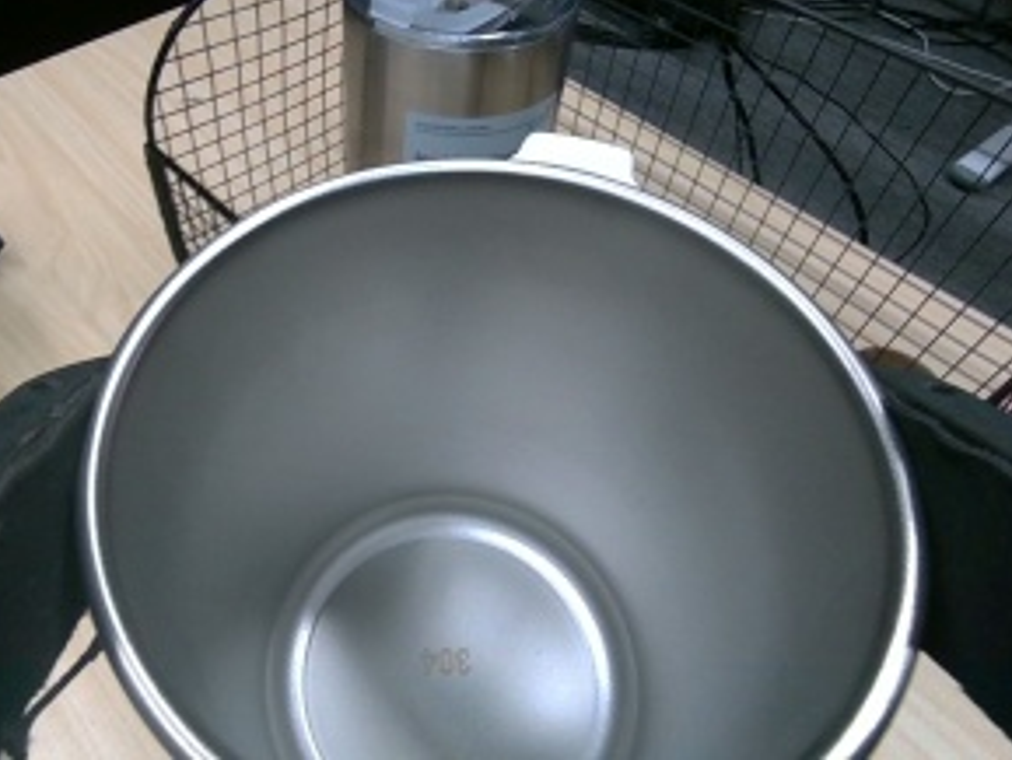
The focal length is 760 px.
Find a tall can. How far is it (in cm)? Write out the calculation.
Position in the image: (453, 68)
Edges: (344, 50), (569, 50)
Size in the image = 569 - 344 = 225 px
True size ~ 8.0 cm
Distance from the camera = focal length * true size / size in the image = 760 * 8.0 / 225 = 27.0 cm
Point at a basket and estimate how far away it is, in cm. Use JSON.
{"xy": [800, 127], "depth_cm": 158.4}
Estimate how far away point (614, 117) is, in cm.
52.3
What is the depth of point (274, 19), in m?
0.597
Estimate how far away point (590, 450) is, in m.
0.109
